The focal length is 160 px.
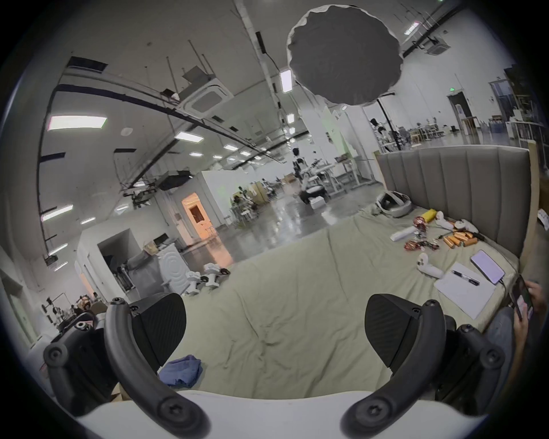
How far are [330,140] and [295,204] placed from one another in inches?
112.27

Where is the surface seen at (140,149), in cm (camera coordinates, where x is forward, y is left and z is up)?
(490.7, 569.1, 296.4)

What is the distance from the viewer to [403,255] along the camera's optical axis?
1.768 feet

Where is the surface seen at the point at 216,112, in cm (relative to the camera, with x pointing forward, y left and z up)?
(593.0, 260.2, 476.9)

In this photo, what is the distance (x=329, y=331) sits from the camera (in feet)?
1.401

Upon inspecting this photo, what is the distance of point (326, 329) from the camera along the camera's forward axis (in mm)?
443

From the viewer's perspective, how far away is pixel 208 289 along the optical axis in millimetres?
1126

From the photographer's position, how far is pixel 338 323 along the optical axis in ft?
1.442

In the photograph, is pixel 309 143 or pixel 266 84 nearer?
pixel 266 84

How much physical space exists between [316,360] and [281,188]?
23.703ft

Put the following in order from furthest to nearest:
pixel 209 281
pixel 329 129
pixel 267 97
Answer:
1. pixel 267 97
2. pixel 329 129
3. pixel 209 281

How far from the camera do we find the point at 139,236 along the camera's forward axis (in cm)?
538.9

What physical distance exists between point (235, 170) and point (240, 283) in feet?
24.454

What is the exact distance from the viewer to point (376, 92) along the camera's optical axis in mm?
804

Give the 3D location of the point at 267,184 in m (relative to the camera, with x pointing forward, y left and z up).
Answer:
(7.347, 0.324, 1.641)

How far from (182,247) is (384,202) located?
7.999 m

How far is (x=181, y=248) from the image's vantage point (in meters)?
6.879

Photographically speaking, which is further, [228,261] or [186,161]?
[186,161]

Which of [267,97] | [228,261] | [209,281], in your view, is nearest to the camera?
[209,281]

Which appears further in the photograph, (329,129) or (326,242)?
(329,129)

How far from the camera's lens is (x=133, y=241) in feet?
17.061

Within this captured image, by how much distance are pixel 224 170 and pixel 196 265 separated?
17.210 ft

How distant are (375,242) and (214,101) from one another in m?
3.926
